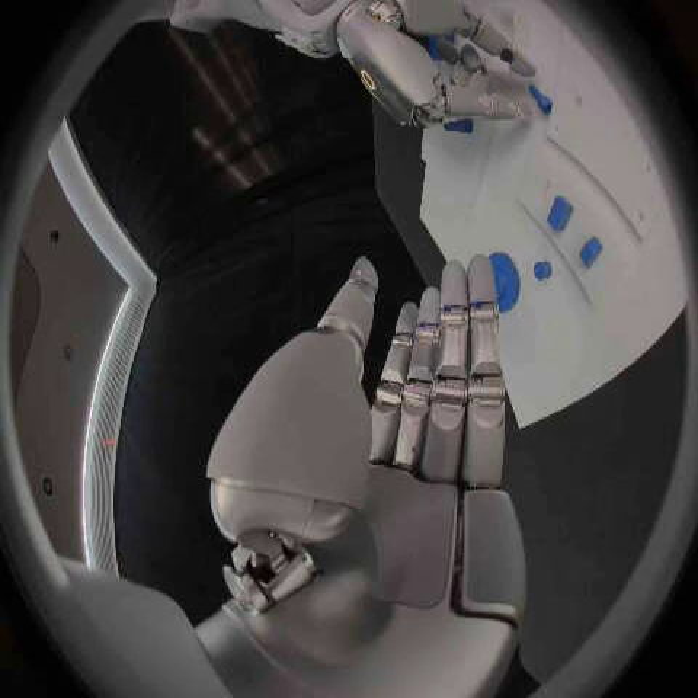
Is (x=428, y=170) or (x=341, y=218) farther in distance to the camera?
(x=341, y=218)

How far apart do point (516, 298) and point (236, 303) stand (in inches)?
40.42

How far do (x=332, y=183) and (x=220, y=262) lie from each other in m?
0.808

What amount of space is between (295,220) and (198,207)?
0.785m

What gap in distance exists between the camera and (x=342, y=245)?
2.787ft

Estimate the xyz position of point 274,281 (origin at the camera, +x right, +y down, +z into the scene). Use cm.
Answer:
(-35.7, -26.1, 85.4)

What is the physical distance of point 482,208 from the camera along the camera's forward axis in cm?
18.6

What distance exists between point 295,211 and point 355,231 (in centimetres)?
46.0

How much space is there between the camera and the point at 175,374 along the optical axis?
2.570 ft

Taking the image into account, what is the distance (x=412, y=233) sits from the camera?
39.4cm

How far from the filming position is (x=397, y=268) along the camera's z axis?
2.431 ft

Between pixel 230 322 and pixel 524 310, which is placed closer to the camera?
pixel 524 310

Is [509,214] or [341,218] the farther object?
[341,218]

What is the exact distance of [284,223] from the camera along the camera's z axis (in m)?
1.036

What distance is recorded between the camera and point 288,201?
41.71 inches

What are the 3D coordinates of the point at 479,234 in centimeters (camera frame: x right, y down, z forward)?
(16.5, -12.0, 20.5)

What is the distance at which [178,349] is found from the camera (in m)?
0.844
